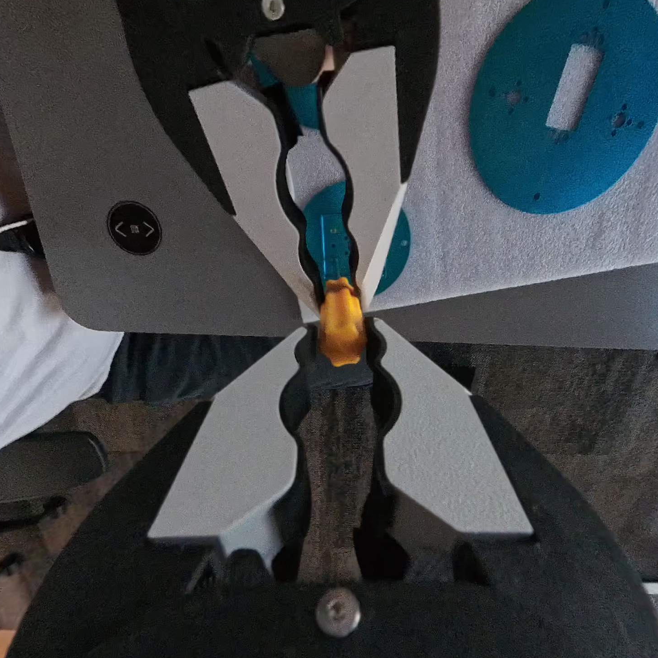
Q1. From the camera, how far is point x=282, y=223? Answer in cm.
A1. Depth: 15.0 cm.

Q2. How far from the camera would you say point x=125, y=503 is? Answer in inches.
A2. 2.7 in, roughly.

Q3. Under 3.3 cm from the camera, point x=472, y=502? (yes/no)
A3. No.

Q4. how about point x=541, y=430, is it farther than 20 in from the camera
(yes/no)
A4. Yes.

